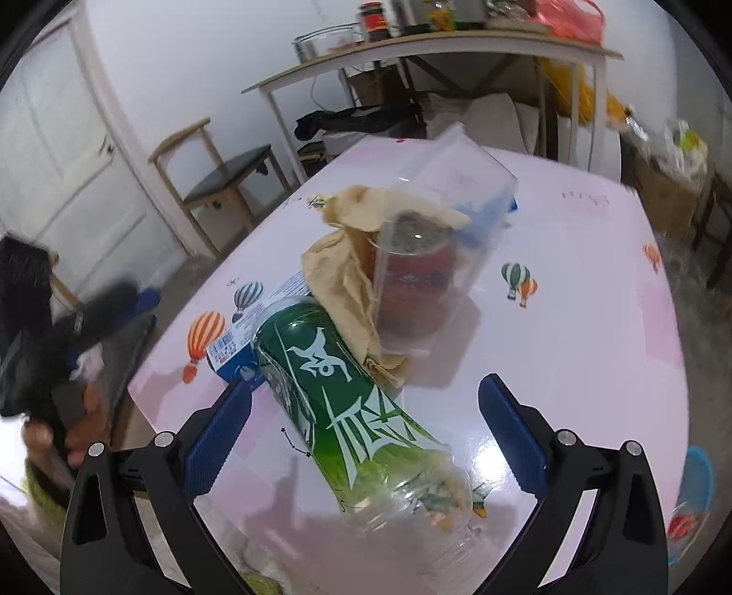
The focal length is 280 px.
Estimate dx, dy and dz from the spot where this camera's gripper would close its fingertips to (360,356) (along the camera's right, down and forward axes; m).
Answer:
(-0.003, -0.001, 0.058)

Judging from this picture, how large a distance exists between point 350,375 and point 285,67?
1960 millimetres

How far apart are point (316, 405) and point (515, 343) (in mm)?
170

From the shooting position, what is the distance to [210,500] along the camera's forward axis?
0.183 metres

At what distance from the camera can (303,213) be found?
0.450m

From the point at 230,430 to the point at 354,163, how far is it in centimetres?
57.4

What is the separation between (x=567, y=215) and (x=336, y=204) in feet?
1.039

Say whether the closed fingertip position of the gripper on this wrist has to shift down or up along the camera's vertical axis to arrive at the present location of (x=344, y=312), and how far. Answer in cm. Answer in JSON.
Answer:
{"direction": "up", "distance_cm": 3.0}

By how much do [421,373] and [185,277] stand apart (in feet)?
5.343

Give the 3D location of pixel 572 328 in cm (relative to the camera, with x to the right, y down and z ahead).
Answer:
(18.9, 2.3, 20.5)

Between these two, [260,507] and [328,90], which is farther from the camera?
[328,90]

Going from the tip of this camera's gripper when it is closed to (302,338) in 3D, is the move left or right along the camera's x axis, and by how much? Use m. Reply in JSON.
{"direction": "left", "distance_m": 0.043}

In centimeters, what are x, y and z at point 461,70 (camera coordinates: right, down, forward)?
(56.1, -132.9, 113.4)

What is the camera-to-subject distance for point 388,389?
22.1 centimetres

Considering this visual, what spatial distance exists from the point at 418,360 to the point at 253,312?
15.6 centimetres

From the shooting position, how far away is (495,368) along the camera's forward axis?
20.8 cm

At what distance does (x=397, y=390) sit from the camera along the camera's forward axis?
0.218m

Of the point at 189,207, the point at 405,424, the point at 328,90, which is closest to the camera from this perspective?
the point at 405,424

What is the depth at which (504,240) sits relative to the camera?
0.295 meters

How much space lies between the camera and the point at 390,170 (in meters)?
0.488

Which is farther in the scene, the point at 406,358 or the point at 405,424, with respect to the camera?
the point at 406,358

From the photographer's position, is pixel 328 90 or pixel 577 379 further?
pixel 328 90

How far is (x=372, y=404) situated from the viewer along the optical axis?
6.10 inches

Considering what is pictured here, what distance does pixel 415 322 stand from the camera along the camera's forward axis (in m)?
0.208

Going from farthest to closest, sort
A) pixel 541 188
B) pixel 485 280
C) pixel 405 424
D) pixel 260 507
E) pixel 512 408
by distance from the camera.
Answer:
1. pixel 541 188
2. pixel 485 280
3. pixel 260 507
4. pixel 405 424
5. pixel 512 408

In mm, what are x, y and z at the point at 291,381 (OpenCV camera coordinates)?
(-47, 51, 174)

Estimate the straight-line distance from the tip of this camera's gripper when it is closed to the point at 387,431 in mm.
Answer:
36
